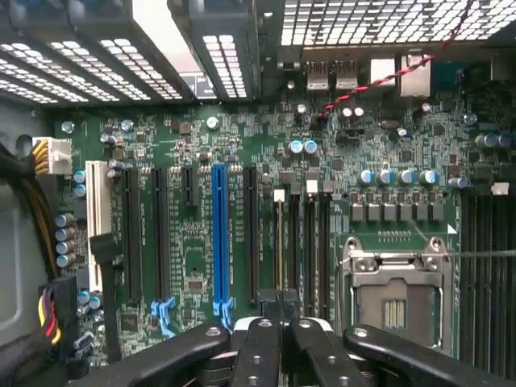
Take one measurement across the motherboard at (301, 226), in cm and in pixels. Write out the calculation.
Physical size ≈ 26.9 cm
Opposite edges: (61, 233), (460, 222)
Size in pixels = √((460 - 61)² + (233 - 222)²) = 399 px
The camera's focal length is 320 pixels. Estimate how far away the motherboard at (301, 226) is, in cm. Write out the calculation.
Depth = focal length · physical size / size in pixels = 320 · 26.9 / 399 = 21.6 cm
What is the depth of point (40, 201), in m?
0.202
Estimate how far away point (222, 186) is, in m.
0.206
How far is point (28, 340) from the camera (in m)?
0.165
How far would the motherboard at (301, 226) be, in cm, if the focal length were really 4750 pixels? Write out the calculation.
Depth = focal length · physical size / size in pixels = 4750 · 26.9 / 399 = 320.2 cm
